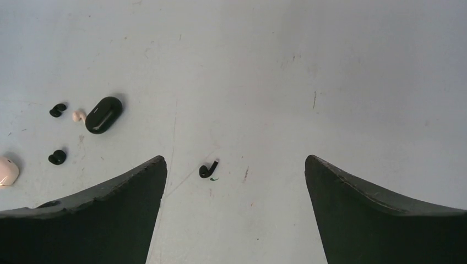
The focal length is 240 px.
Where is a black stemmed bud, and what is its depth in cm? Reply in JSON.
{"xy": [205, 170], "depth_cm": 33.2}
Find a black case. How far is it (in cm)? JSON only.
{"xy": [103, 114], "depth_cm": 36.5}
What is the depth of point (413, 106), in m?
0.304
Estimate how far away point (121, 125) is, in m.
0.381
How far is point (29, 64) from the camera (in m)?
0.447
